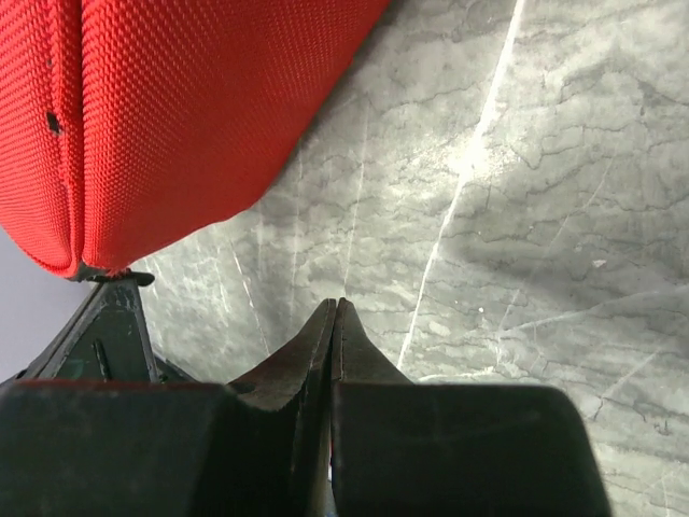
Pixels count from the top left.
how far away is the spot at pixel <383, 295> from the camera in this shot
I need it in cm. About 19.5 cm
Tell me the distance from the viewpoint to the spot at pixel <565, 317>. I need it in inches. About 5.4 in
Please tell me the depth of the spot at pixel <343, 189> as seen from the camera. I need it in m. About 0.180 m
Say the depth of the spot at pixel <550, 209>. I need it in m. About 0.125 m
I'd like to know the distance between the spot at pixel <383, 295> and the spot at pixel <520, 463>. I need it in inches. About 6.5 in
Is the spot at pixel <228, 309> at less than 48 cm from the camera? Yes
